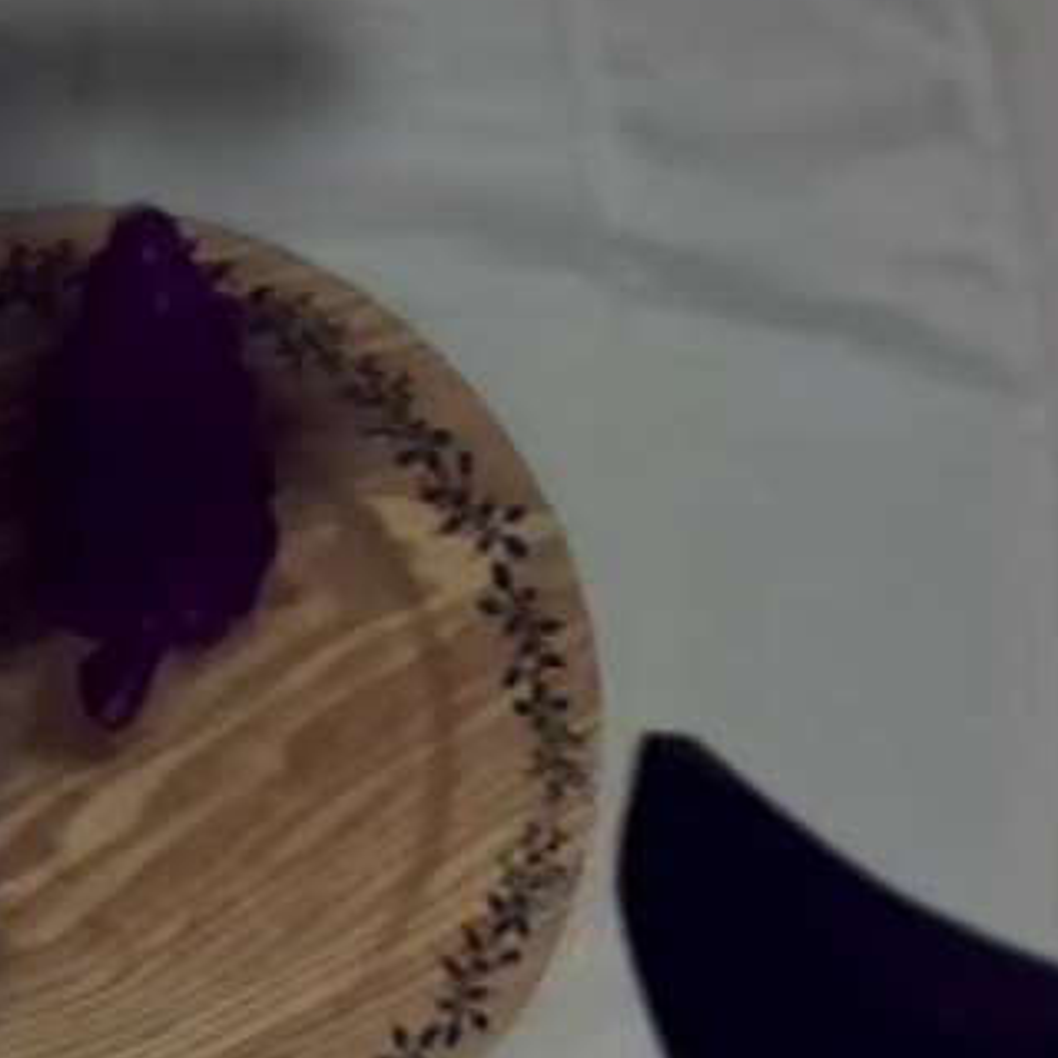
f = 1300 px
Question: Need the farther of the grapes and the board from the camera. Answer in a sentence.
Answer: Between the grapes and the board, the more distant from the lens is the board.

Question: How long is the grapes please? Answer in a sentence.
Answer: Tip to tip, the grapes measures about 0.113 metres.

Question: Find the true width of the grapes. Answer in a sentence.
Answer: A gripper closing on the grapes needs an opening of about 0.061 metres.

